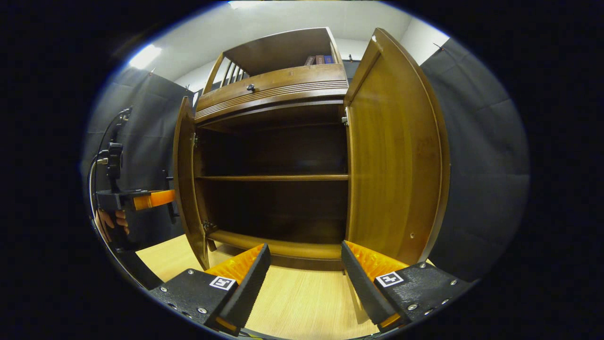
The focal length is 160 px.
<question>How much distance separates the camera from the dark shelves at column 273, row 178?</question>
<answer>Around 406 millimeters.</answer>
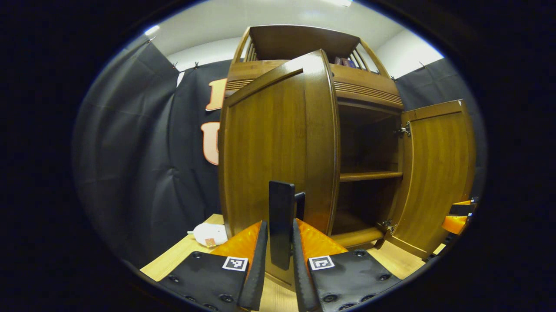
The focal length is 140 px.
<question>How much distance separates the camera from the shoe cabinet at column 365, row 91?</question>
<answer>Around 294 millimeters.</answer>
